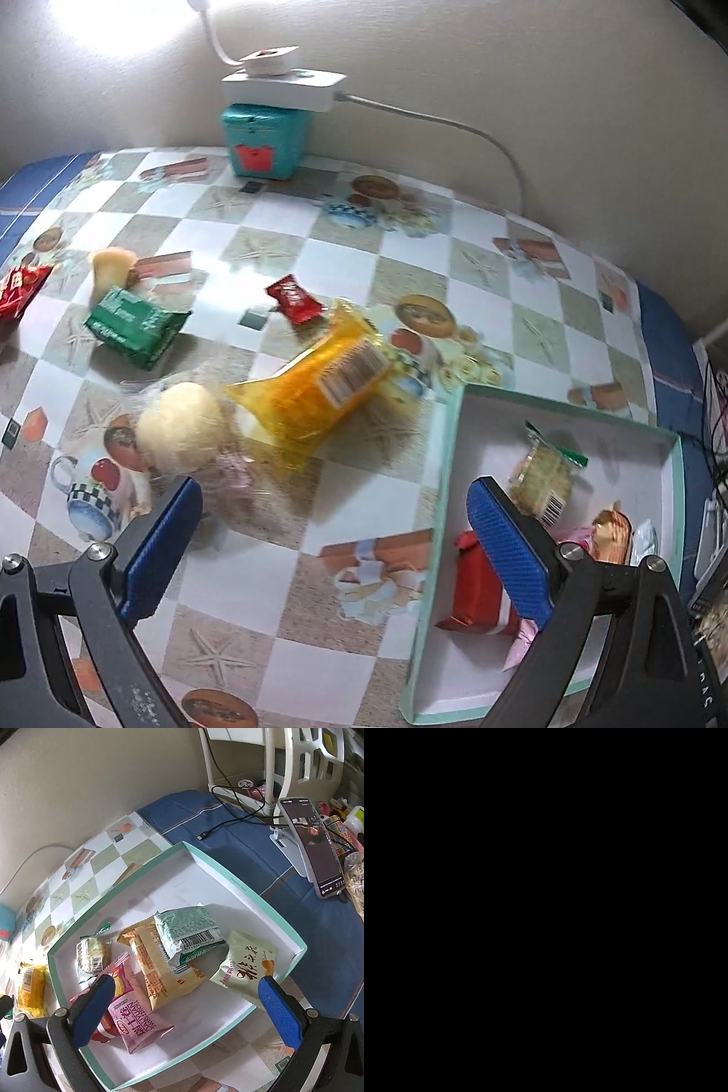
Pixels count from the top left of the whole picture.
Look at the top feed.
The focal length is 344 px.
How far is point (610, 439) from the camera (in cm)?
23.6
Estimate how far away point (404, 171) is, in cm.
34.6
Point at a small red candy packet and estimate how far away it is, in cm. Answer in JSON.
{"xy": [292, 301], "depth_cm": 24.5}
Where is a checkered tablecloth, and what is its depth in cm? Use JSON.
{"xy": [311, 269], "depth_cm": 27.8}
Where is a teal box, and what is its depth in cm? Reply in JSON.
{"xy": [263, 142], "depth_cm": 27.6}
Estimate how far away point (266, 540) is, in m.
0.195
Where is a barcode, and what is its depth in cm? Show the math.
Position in the image: (356, 371)
Endpoints: (339, 358), (364, 387)
Span in the image = √((364 - 339)² + (387 - 358)²) = 38 px
Actual span ≈ 2.3 cm
Depth = focal length × actual span / span in the image = 344 × 2.3 / 38 = 20.8 cm
